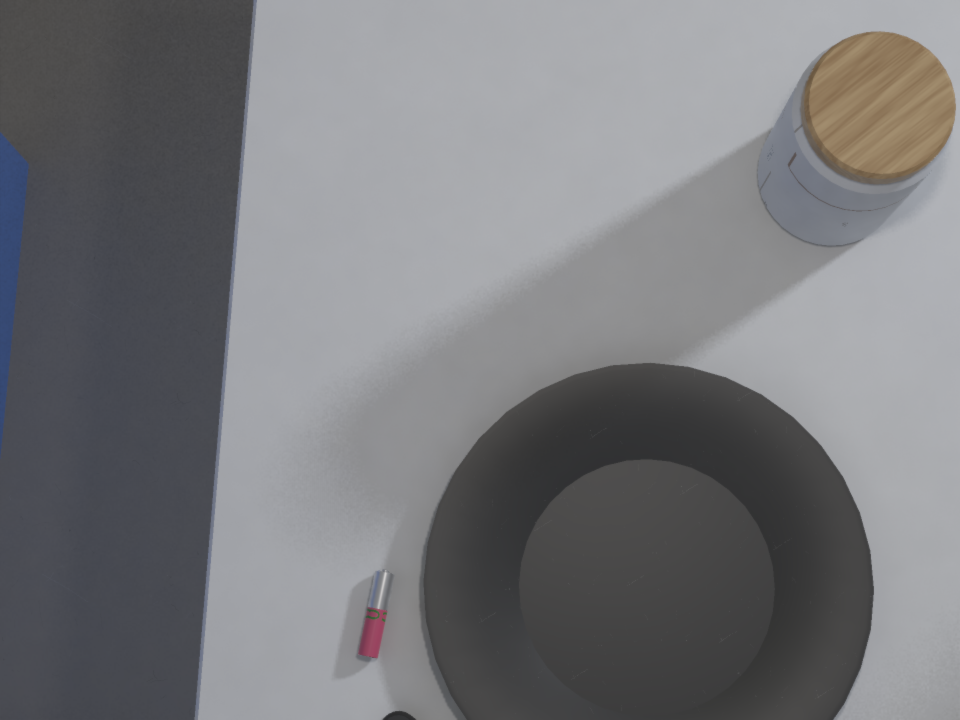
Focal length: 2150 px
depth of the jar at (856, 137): 99 cm.
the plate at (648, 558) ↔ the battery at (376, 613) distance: 14 cm.
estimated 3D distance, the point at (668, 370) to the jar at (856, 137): 18 cm.
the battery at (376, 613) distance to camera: 110 cm.
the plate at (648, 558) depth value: 111 cm.
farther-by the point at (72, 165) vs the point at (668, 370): 67 cm.
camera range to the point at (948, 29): 115 cm.
